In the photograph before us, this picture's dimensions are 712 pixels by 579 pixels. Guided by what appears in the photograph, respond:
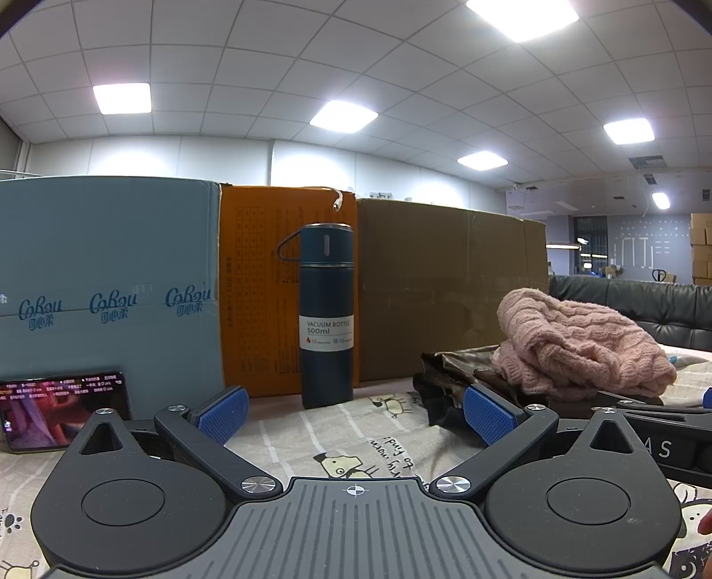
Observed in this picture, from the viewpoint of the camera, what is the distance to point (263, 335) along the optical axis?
40.7 cm

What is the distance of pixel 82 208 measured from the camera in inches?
8.98

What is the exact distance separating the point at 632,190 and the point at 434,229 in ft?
18.247

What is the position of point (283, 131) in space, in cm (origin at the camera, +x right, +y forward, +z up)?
(-85.2, 330.4, 196.9)

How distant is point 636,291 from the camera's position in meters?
1.235

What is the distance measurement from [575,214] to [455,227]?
6.161 m

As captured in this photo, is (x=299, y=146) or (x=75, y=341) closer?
(x=75, y=341)

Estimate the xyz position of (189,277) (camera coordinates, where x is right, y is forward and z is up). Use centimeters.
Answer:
(-17.7, 31.4, 3.1)

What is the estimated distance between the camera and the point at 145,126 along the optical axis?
2603 millimetres

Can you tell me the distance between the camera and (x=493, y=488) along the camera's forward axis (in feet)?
0.205

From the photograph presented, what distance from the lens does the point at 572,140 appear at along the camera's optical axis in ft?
9.486

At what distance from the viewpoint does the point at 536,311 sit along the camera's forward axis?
0.899ft

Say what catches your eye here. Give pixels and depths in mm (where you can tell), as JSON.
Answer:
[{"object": "dark blue vacuum bottle", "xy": [327, 316], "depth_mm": 358}, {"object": "phone", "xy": [62, 414]}, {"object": "pink sweater", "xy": [579, 348], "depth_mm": 247}]

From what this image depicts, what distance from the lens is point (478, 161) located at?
4084 millimetres

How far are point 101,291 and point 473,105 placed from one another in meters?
3.333

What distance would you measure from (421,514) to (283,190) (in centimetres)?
40.0

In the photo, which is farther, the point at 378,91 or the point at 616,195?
the point at 616,195
